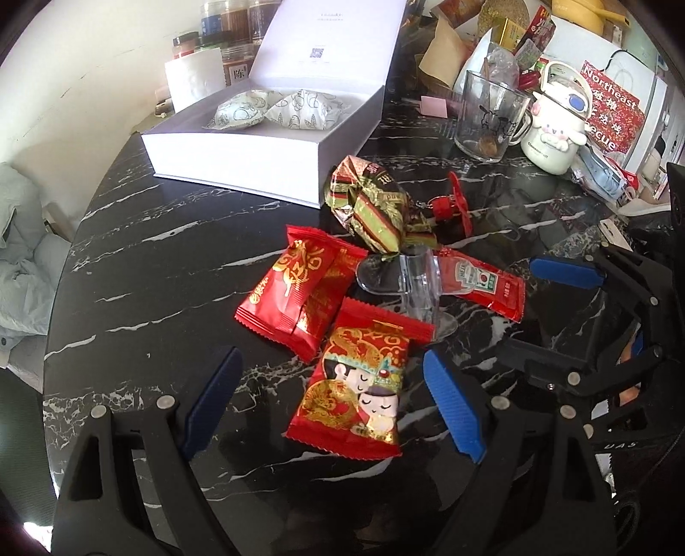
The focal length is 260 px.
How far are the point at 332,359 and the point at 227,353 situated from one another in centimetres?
4.9

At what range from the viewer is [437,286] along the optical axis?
0.492ft

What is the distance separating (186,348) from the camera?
138 mm

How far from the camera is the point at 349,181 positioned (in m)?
0.154

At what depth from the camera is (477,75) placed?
200 mm

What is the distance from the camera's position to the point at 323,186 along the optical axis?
0.200 m

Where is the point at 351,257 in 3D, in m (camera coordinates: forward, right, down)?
(0.156, 0.010, -0.010)

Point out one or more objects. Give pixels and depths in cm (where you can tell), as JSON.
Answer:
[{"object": "clear plastic clip", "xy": [411, 282]}, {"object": "red ketchup sachet", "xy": [480, 282], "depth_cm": 16.1}, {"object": "crumpled brown-and-green foil wrapper", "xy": [373, 201], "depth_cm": 13.8}, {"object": "open white gift box", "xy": [240, 146], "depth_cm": 18.3}, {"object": "black white-veined marble table", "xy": [141, 257], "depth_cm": 17.9}]

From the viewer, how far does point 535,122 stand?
0.246 meters

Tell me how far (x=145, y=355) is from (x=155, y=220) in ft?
0.441

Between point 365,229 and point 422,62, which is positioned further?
point 422,62

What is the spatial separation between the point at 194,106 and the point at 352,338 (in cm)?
34.1

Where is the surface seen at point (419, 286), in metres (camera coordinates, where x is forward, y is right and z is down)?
(0.148, 0.050, 0.007)

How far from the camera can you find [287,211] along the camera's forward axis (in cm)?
20.7

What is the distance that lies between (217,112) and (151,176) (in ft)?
0.383

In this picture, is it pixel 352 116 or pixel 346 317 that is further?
pixel 352 116

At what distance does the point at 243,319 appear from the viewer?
14.5 cm

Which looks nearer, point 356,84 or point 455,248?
point 455,248
